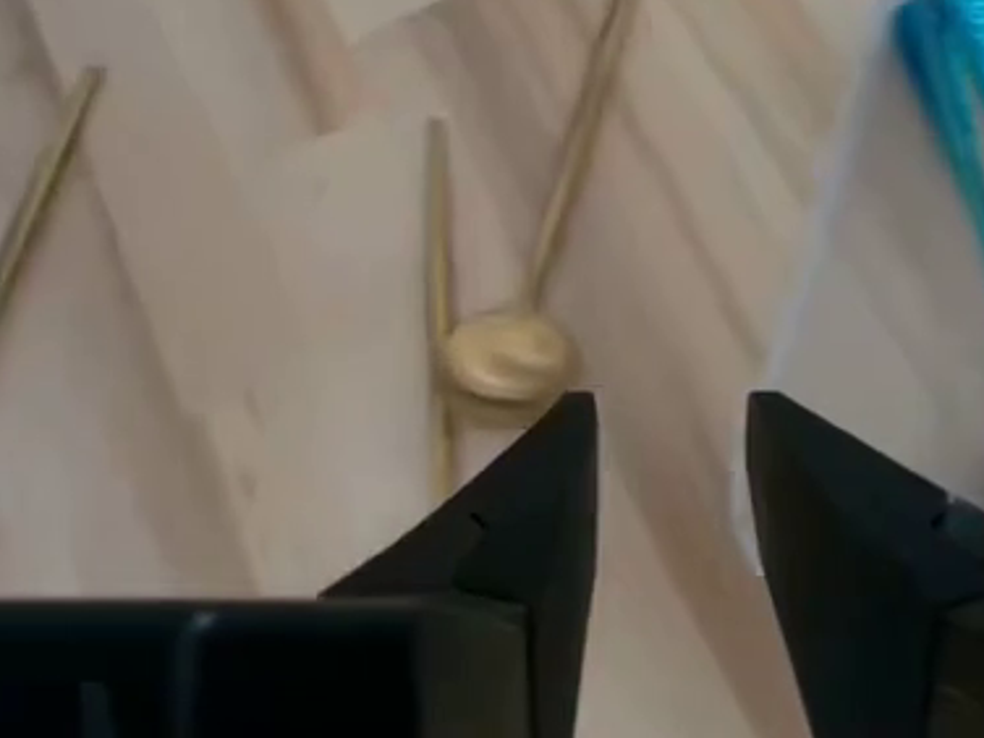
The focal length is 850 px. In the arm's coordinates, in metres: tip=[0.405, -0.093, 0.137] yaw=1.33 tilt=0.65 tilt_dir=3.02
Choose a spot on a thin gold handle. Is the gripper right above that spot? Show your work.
Thin gold handle: pixel (53, 158)
Going straight down, the gripper lands at: (683, 474)
Gap right in the picture: about -0.206 m
Gap up in the picture: about 0.100 m
Picture right, in the arm's axes = (cos(yaw), sin(yaw)) = (cos(1.33), sin(1.33)) = (0.238, 0.971)
Picture up, in the arm's axes = (-sin(yaw), cos(yaw)) = (-0.971, 0.238)
Move = gap right * picture right + gap up * picture up = -0.206 * (0.238, 0.971) + 0.100 * (-0.971, 0.238) = (-0.146, -0.176) m
Goal = tip + move = (0.405, -0.093) + (-0.146, -0.176) = (0.259, -0.269) m
Length of the move = sqrt((-0.146)^2 + (-0.176)^2) = 0.229 m
Lined up (within 0.02 m)? 0.229 >= 0.02, so no
